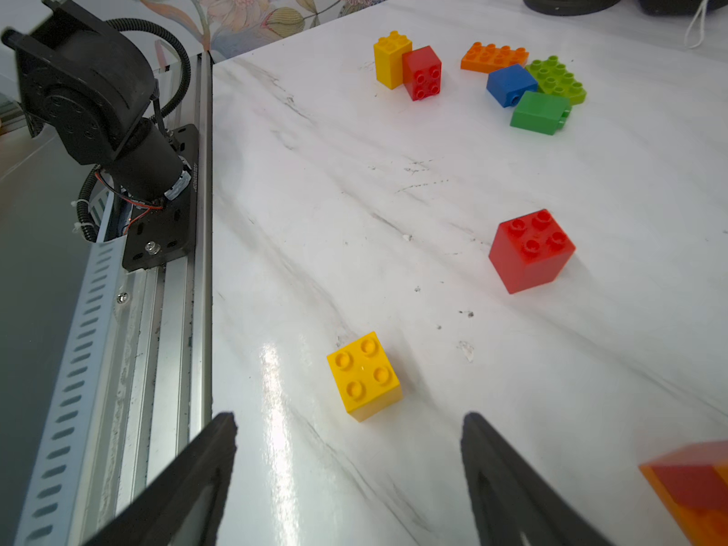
Query: Viewing this photo the right way up, on which side of the yellow lego brick at pixel column 364, row 376 does the blue brick at pixel column 510, row 80 appear: left or right?
[A] right
[B] left
Result: A
Query: Starting your eye at the yellow lego brick at pixel column 364, row 376 in the image and moving it to the blue brick at pixel column 510, row 80, does your gaze move left or right?
[A] left
[B] right
Result: B
Query: Suppose someone stood far beyond both objects, looking straight back toward the camera. Which would be nearer to them, the yellow lego brick at pixel column 364, row 376 or the blue brick at pixel column 510, row 80?
[A] the yellow lego brick
[B] the blue brick
Result: B
Query: Does the yellow lego brick at pixel column 364, row 376 fail to be farther from the lens than the blue brick at pixel column 510, row 80?
[A] no
[B] yes
Result: B
Query: If a waterline drawn on the image rose steadily from its bottom edge, which of the blue brick at pixel column 510, row 80 or the yellow lego brick at pixel column 364, row 376 would it reach first?
[A] the blue brick
[B] the yellow lego brick
Result: B
